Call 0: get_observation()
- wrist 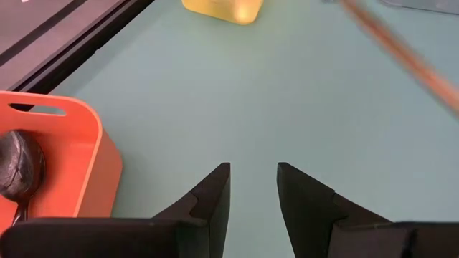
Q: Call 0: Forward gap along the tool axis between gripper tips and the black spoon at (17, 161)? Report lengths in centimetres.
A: 8.8 centimetres
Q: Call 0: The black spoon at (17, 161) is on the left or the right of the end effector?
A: Left
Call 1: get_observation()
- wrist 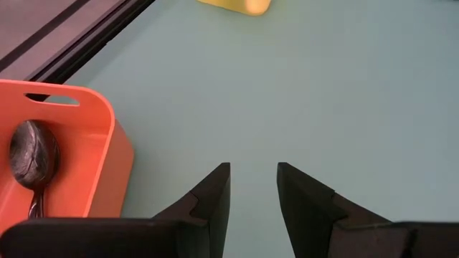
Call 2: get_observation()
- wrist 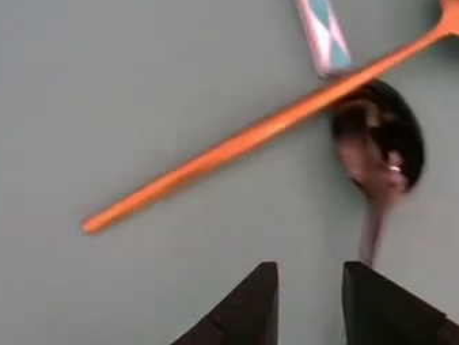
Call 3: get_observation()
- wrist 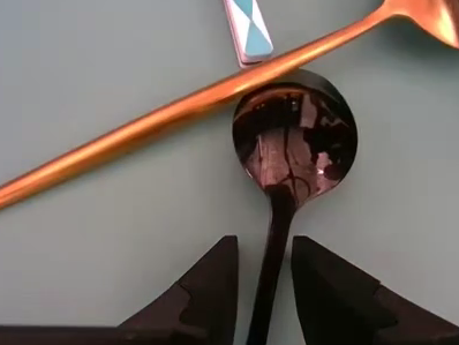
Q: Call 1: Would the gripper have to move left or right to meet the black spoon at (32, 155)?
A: Left
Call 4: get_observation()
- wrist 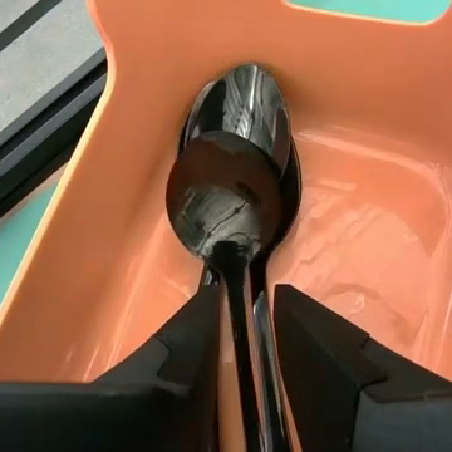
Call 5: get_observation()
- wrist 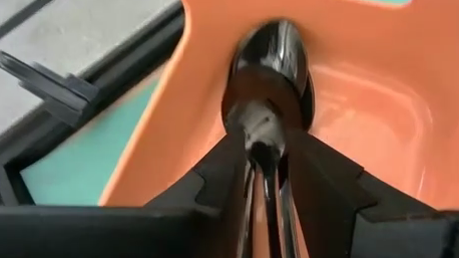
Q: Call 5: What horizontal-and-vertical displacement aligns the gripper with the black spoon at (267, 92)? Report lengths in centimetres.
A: Right by 0.5 centimetres and up by 0.0 centimetres
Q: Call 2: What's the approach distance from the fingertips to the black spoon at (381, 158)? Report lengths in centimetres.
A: 6.2 centimetres
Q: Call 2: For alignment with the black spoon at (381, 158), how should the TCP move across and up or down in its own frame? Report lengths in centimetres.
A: Right by 3.2 centimetres and up by 1.5 centimetres
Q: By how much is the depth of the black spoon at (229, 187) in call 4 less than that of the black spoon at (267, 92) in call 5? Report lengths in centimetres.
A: 3.0 centimetres
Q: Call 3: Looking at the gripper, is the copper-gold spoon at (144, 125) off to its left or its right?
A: Left
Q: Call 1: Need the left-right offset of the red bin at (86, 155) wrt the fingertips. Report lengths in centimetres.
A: Left by 16.4 centimetres
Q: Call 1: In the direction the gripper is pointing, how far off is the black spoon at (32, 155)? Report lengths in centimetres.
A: 9.8 centimetres
